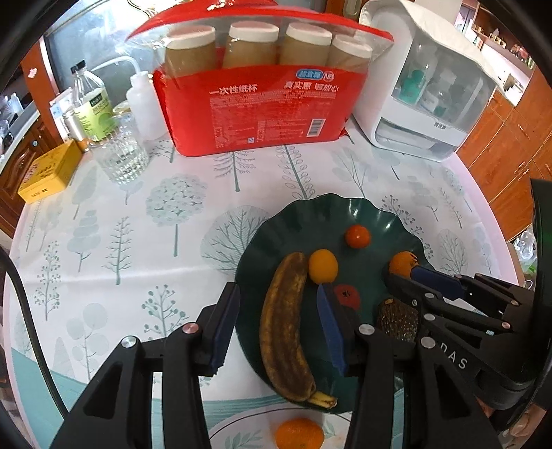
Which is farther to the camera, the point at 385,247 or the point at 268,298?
the point at 385,247

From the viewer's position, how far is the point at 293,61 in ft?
0.647

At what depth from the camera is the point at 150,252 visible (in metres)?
0.220

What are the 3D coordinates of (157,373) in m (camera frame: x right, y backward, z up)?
(-0.122, -0.155, -0.152)

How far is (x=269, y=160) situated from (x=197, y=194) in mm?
116

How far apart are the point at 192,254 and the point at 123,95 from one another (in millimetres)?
357

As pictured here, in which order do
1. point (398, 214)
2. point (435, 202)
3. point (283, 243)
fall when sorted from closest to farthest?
point (283, 243), point (398, 214), point (435, 202)

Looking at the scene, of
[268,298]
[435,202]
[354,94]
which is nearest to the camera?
[268,298]

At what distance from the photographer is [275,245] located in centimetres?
21.9

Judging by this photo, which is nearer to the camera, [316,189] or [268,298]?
[268,298]

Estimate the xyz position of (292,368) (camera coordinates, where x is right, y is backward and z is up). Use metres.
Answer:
(0.013, -0.141, -0.113)

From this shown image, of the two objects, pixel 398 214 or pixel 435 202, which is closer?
pixel 398 214

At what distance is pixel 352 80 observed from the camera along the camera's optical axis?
0.743ft

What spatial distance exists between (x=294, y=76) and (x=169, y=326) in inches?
12.23

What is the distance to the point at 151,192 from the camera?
0.863ft

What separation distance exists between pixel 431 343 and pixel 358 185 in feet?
0.888

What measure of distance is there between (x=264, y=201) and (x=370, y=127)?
0.237m

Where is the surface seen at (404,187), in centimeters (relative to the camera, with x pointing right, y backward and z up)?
(21.8, -31.3, 6.5)

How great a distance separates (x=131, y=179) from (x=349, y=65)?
1.145 feet

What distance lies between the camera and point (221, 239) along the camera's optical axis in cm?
23.8

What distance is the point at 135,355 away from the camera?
5.6cm

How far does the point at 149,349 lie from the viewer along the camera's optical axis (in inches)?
2.59

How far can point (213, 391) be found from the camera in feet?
0.510
